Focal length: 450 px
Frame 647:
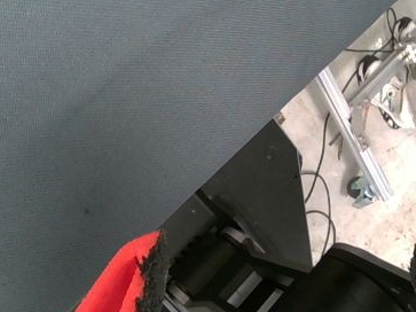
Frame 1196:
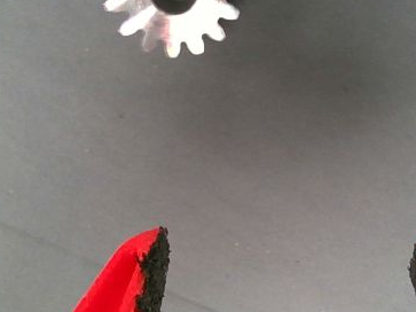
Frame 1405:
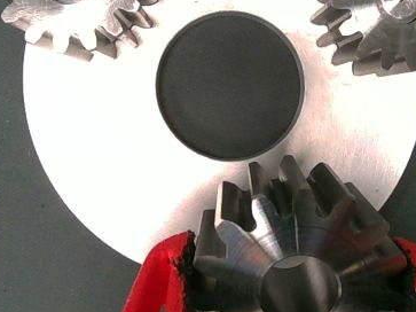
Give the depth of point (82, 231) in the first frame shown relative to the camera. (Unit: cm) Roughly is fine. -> 18
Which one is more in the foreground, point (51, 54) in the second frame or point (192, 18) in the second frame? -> point (192, 18) in the second frame
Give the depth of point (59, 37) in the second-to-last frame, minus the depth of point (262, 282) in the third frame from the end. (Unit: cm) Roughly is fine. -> -63
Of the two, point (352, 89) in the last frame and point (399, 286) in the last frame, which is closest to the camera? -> point (399, 286) in the last frame
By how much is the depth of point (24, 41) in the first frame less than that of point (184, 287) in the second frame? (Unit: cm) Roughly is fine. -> 5
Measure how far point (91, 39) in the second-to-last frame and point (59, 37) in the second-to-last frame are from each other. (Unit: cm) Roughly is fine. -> 1
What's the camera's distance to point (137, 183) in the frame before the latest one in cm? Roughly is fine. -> 19
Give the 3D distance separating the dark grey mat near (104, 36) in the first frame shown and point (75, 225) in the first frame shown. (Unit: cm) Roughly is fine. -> 8
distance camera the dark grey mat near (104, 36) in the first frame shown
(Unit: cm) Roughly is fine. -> 18
